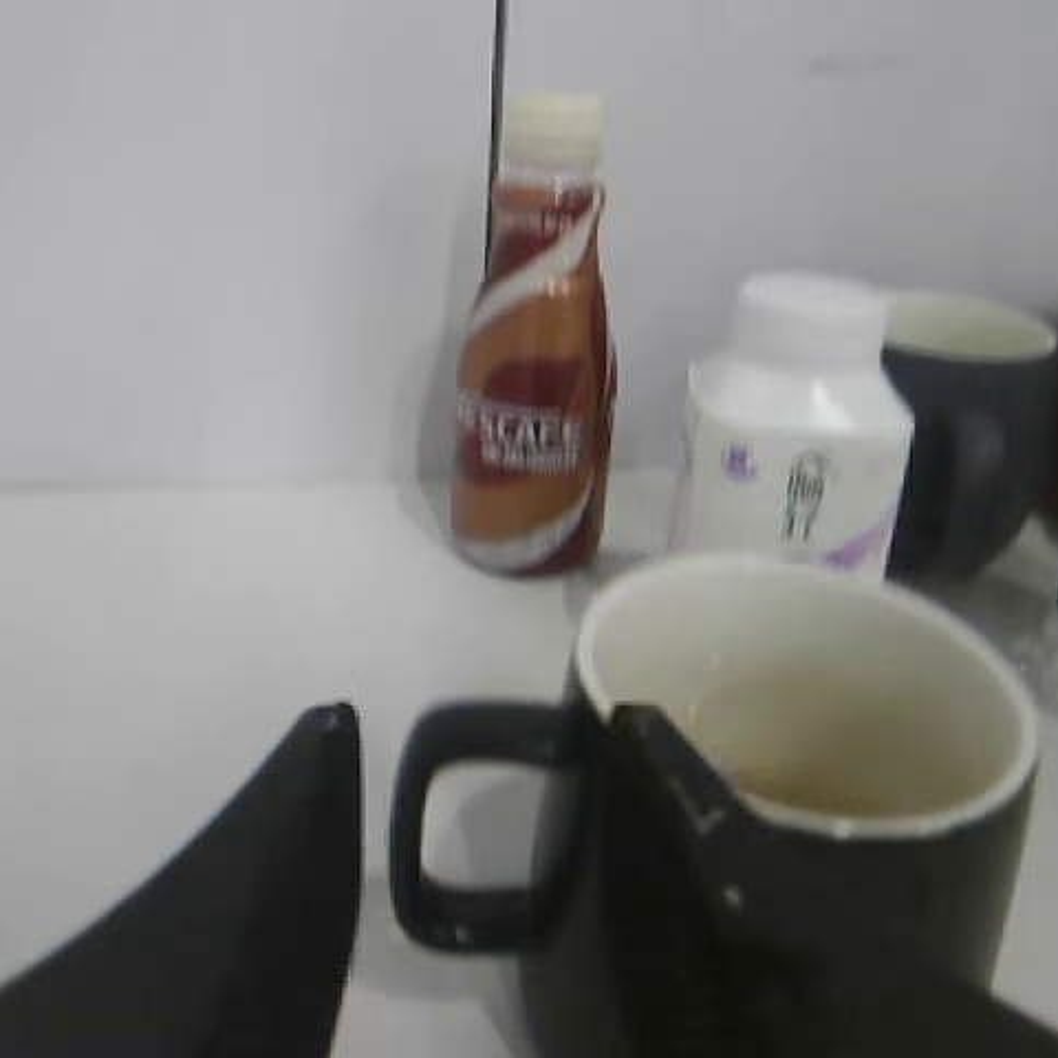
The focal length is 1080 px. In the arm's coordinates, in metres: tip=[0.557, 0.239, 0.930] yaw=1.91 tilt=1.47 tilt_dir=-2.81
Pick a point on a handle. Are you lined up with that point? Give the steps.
Handle: at (977, 439)
Where the gripper would land if lowered straight down: below the picture
Gap right in the picture ≈ 0.167 m
Gap up in the picture ≈ 0.230 m
Picture right, in the arm's axes = (cos(yaw), sin(yaw)) = (cos(1.91), sin(1.91)) = (-0.333, 0.943)
Picture up, in the arm's axes = (-sin(yaw), cos(yaw)) = (-0.943, -0.333)
Move = gap right × picture right + gap up × picture up = 0.167 × (-0.333, 0.943) + 0.230 × (-0.943, -0.333) = (-0.273, 0.081) m
Goal = tip + move = (0.557, 0.239) + (-0.273, 0.081) = (0.284, 0.320) m
Length of the move = √((-0.273)² + 0.081²) = 0.285 m
Lined up (within 0.02 m)? 0.285 ≥ 0.02, so no
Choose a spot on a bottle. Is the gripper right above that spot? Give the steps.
Bottle: at (536, 384)
Where the gripper would land if lowered straight down: below the picture
Gap right in the picture ≈ 0.025 m
Gap up in the picture ≈ 0.239 m
Picture right, in the arm's axes = (cos(yaw), sin(yaw)) = (cos(1.91), sin(1.91)) = (-0.333, 0.943)
Picture up, in the arm's axes = (-sin(yaw), cos(yaw)) = (-0.943, -0.333)
Move = gap right × picture right + gap up × picture up = 0.025 × (-0.333, 0.943) + 0.239 × (-0.943, -0.333) = (-0.234, -0.056) m
Goal = tip + move = (0.557, 0.239) + (-0.234, -0.056) = (0.323, 0.183) m
Length of the move = √((-0.234)² + (-0.056)²) = 0.241 m
Lined up (within 0.02 m)? 0.241 ≥ 0.02, so no
